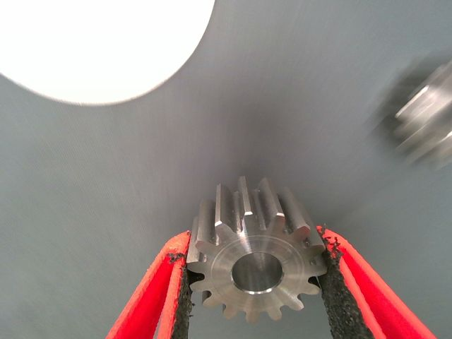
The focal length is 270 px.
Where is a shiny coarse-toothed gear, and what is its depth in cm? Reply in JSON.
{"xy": [256, 248], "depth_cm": 7.6}
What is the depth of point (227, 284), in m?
0.080
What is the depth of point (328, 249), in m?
0.078
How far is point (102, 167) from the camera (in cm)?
15.5
